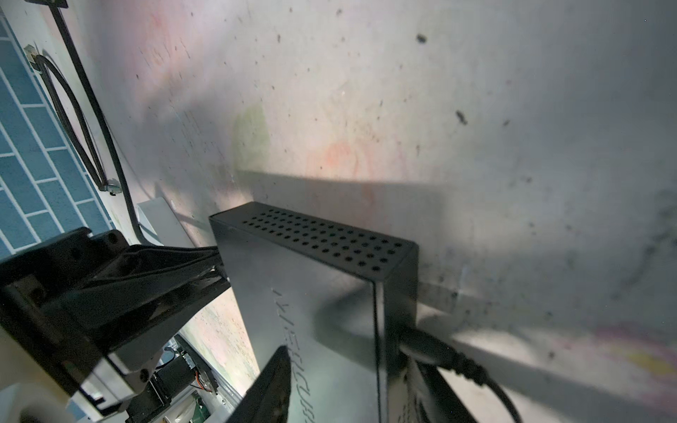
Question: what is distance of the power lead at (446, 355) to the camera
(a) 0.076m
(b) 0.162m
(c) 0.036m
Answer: a

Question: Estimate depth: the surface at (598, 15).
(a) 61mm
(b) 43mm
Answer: b

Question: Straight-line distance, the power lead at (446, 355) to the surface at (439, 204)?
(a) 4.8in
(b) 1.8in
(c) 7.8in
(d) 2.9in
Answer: b

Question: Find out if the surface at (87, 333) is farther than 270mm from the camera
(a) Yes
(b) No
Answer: b

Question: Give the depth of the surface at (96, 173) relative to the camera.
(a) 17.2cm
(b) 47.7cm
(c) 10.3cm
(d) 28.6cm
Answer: b

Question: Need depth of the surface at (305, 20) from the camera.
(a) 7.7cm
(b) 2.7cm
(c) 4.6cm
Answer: a

